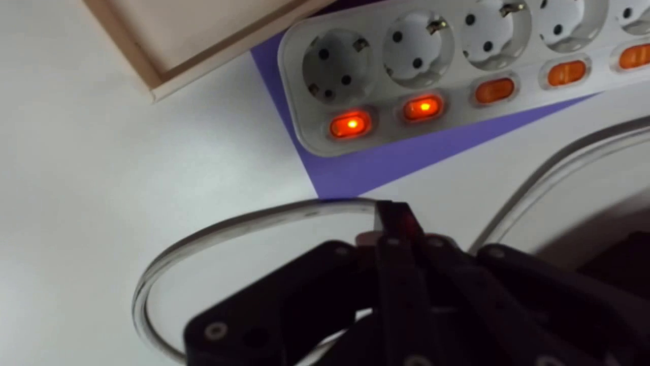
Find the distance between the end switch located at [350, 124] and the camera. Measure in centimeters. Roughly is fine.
around 20 cm

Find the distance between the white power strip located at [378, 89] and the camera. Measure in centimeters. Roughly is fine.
around 20 cm

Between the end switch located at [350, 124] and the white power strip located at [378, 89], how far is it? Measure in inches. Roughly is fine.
around 1 in

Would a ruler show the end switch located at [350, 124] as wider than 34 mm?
no

